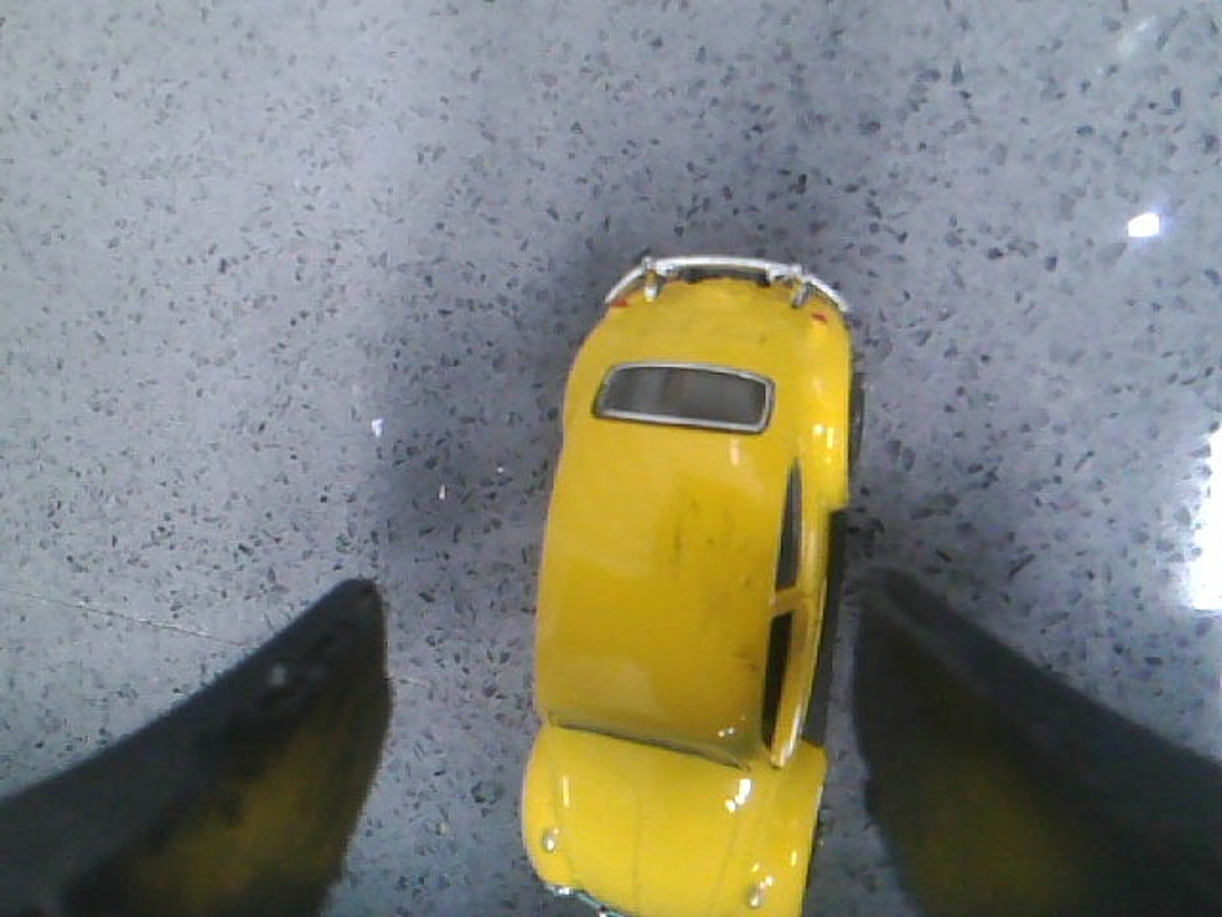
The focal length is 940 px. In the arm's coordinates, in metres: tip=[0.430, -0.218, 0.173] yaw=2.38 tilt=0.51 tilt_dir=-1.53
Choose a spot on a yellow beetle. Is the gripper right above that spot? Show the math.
Yellow beetle: pixel (673, 784)
Going straight down, the gripper lands at: (648, 658)
Error right in the picture ≈ 0.000 m
Error up in the picture ≈ -0.021 m
Picture right, in the arm's axes = (cos(yaw), sin(yaw)) = (cos(2.38), sin(2.38)) = (-0.724, 0.690)
Picture up, in the arm's axes = (-sin(yaw), cos(yaw)) = (-0.690, -0.724)
Move = error right × picture right + error up × picture up = 0.000 × (-0.724, 0.690) + (-0.021) × (-0.690, -0.724) = (0.014, 0.015) m
New position = tip + move = (0.430, -0.218) + (0.014, 0.015) = (0.444, -0.203) m
Length of the move = √(0.014² + 0.015²) = 0.021 m
Lined up (within 0.02 m)? 0.021 ≥ 0.02, so no
